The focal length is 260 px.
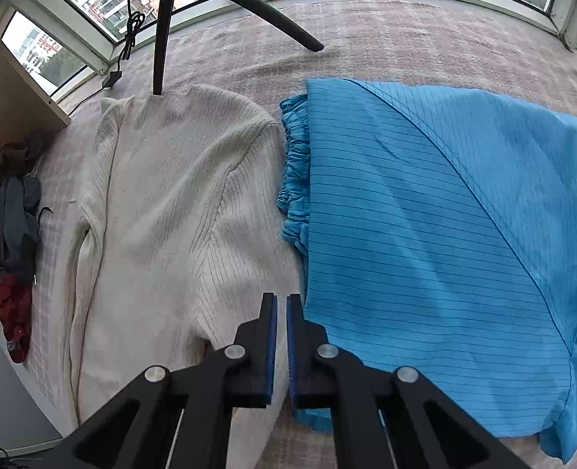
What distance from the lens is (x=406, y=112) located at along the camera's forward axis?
13.7 centimetres

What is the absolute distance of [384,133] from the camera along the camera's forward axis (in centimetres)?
13.7

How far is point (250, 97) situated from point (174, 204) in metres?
0.12

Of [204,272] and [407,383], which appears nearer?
[407,383]

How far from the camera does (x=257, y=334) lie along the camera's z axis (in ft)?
0.28

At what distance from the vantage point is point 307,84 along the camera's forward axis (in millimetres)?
155

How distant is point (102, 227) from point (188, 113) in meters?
0.15

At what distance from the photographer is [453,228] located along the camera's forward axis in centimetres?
12.6

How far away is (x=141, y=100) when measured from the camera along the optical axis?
10.63 inches

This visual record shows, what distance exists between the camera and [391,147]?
135mm

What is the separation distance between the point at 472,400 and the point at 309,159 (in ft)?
0.60

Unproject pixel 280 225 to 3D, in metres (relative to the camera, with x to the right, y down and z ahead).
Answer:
(-0.005, -0.006, 0.171)

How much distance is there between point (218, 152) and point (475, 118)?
20.5 cm

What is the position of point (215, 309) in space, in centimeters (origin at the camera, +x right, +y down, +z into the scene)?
(-4.9, 5.1, 16.6)

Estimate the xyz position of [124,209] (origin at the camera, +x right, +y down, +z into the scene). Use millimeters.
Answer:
(-172, -27, 233)

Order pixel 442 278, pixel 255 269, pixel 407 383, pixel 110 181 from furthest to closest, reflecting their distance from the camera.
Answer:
1. pixel 110 181
2. pixel 255 269
3. pixel 442 278
4. pixel 407 383

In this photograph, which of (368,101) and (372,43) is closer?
(368,101)

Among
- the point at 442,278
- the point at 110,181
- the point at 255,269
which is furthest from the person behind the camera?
the point at 110,181

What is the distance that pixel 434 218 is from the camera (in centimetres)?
12.8

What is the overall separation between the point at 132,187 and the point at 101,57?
0.38 meters

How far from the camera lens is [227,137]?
0.682 feet

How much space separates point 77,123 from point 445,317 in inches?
23.46

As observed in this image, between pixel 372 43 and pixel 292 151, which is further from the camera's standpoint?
pixel 372 43
